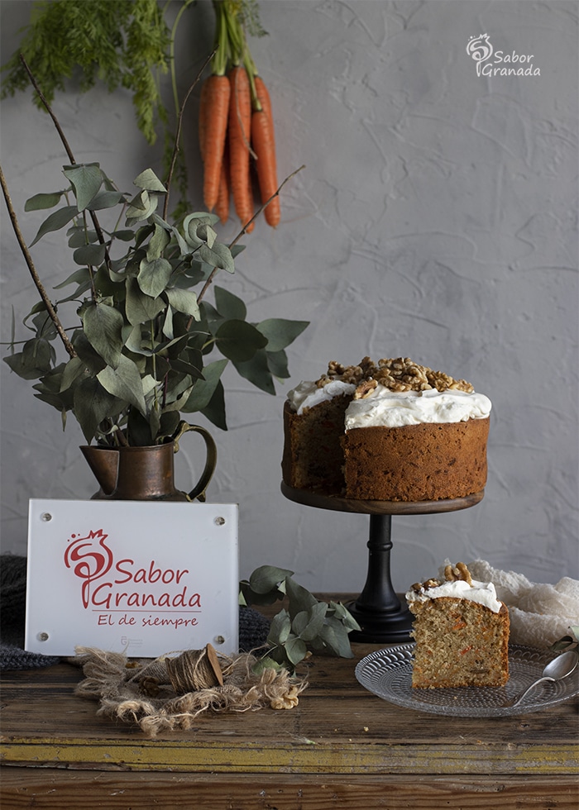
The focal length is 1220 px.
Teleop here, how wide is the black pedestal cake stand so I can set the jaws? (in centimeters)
That'd be about 17.9 centimetres.
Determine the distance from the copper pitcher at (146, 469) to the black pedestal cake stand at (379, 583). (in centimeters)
~24.4 centimetres
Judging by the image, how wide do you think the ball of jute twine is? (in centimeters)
4.1 centimetres
